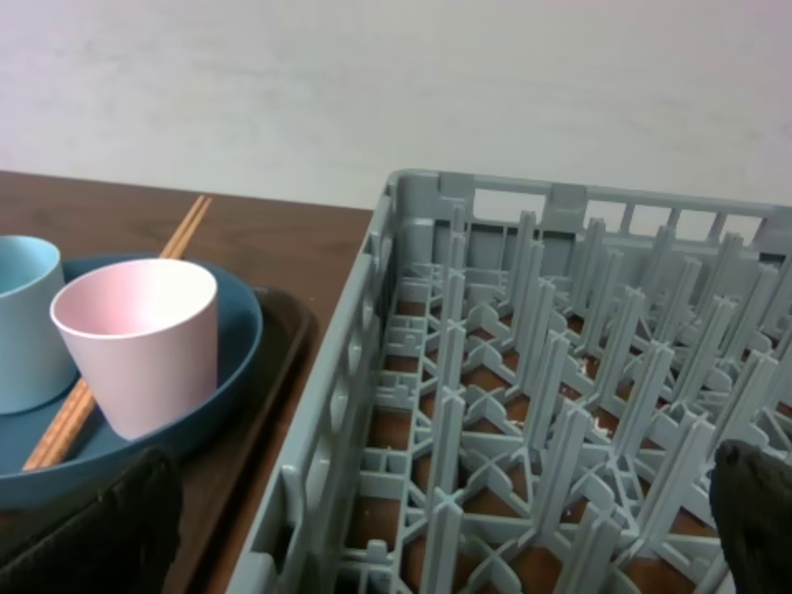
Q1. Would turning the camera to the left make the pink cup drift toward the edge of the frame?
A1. no

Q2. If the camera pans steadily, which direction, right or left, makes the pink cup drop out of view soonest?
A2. right

